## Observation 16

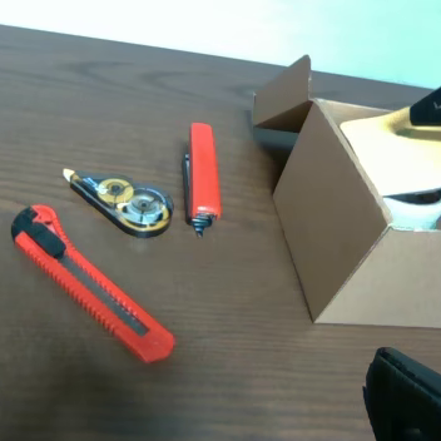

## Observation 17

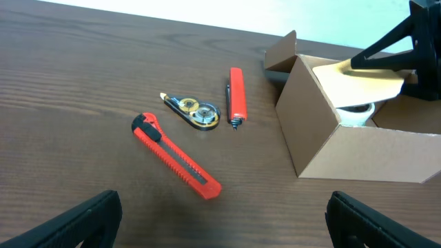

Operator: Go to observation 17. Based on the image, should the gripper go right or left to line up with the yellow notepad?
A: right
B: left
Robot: A
